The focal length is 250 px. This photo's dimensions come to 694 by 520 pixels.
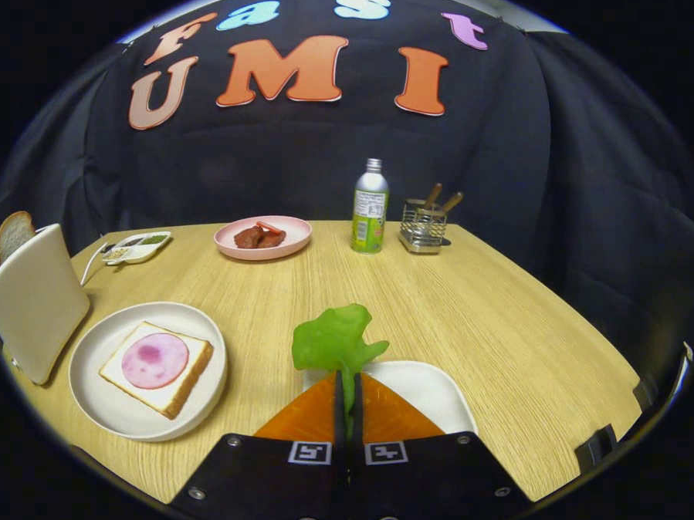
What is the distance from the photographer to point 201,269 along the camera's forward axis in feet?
1.324

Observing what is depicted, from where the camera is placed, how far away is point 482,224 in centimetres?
78.4

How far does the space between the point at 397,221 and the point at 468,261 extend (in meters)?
0.360

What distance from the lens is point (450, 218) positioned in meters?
0.821

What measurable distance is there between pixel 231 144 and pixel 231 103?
159mm

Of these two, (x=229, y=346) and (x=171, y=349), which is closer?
(x=171, y=349)

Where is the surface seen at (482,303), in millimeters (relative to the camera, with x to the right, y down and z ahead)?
(209, 74, 343)

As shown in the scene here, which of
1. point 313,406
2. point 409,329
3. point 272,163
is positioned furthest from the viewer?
point 272,163

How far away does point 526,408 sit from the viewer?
0.154m

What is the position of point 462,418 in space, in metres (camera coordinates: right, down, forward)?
(0.091, 0.141, 0.145)

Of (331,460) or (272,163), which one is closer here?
(331,460)

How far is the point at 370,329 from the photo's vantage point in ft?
0.934

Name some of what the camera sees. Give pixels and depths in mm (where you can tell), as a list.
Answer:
- pink plate (235, 251): 427 mm
- wire holder (423, 228)
- green-labelled bottle (370, 208): 456 mm
- wooden table (506, 316): 311 mm
- leafy greens (336, 339)
- white plate (105, 393)

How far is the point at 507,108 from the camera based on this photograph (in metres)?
0.561

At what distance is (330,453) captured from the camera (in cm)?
5.8

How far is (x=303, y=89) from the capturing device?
1.833 ft

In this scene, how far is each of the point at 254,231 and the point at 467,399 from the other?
47.7 cm

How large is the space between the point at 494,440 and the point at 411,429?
14.5 cm
